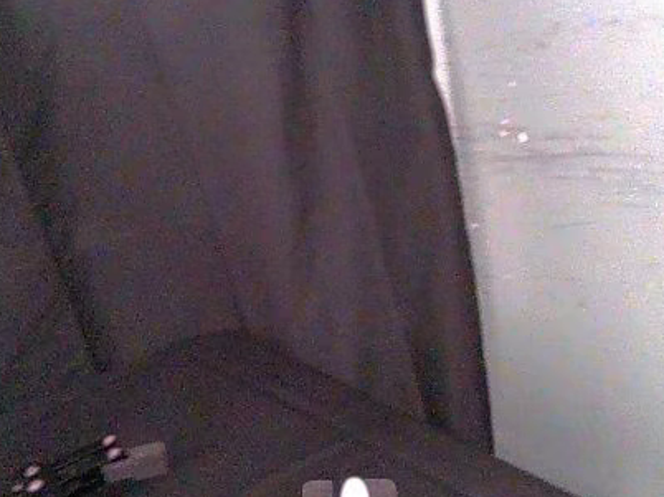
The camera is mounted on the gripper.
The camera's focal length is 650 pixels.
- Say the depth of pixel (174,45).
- 72.9 cm
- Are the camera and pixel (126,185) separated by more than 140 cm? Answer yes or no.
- No
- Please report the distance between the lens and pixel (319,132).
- 80.3 cm
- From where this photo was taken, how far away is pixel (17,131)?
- 67.7 cm
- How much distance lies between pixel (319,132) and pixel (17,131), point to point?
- 34.3 cm
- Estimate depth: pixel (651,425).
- 73.5 cm
